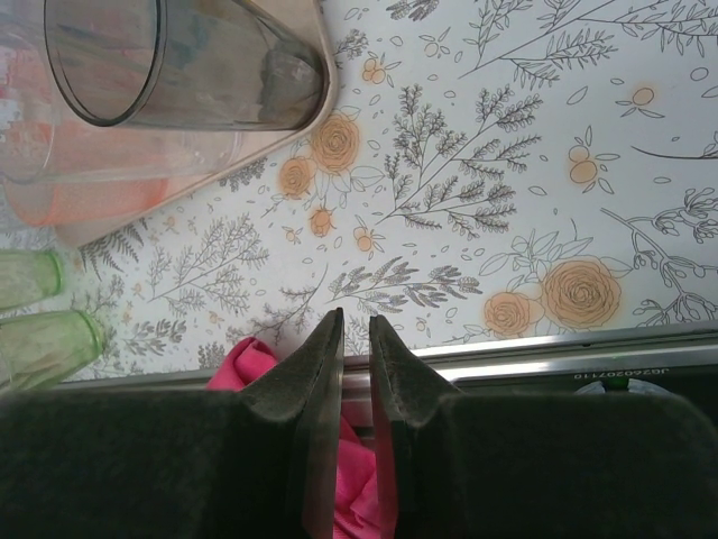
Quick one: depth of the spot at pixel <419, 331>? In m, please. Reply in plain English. Measured from the camera, the spot at pixel <419, 331> is 0.29 m away.
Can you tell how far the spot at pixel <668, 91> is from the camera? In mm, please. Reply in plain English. The depth of the spot at pixel <668, 91> is 208 mm.
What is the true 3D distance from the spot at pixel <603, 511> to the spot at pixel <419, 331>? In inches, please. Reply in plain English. A string stretched from the spot at pixel <603, 511> to the spot at pixel <419, 331> would measure 10 in.
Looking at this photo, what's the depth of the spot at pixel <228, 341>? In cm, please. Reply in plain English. The z-distance from the camera to the spot at pixel <228, 341> is 39 cm.
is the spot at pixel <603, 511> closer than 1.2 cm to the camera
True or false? False.
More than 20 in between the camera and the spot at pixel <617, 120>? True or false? False.
